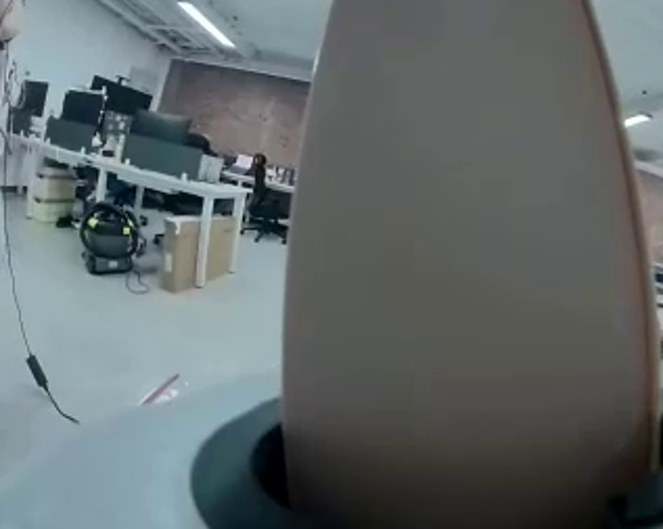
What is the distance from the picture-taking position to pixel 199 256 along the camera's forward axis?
245.2 cm

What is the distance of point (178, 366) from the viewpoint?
160.8 cm

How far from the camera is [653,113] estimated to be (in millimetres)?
2123

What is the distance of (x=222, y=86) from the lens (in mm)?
4887

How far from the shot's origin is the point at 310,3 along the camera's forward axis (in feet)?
9.319

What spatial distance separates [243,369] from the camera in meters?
1.693

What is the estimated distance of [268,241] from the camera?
13.962ft

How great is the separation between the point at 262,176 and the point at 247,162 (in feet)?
2.964

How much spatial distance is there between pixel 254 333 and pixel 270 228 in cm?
277.1

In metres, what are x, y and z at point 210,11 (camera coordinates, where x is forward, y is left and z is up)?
(3.485, 1.848, 3.088)

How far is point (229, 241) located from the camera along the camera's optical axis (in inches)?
110.07

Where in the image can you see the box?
(467,256)

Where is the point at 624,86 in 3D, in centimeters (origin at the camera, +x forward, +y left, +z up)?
(215.7, -323.1, 200.5)
